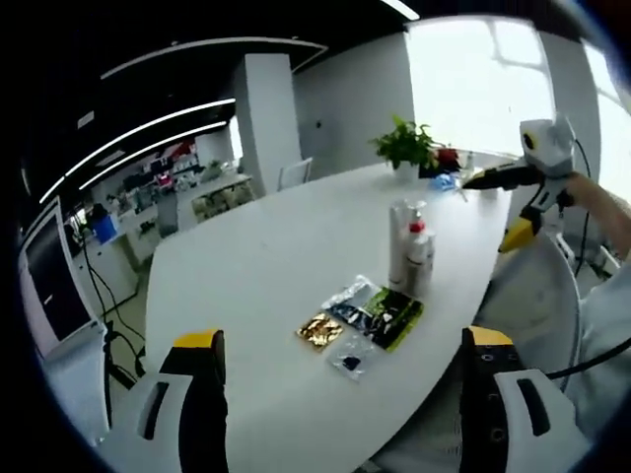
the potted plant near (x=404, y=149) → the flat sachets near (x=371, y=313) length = 0.93 m
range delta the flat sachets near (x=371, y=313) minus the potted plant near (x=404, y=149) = -0.63 m
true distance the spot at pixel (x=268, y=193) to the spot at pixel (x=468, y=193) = 2.54 m
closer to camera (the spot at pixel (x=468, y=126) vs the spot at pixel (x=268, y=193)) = the spot at pixel (x=468, y=126)
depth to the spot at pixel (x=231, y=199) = 3.72 m
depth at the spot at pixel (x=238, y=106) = 2.29 m
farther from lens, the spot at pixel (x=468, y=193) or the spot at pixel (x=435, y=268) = the spot at pixel (x=468, y=193)
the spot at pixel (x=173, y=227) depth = 1.52 m
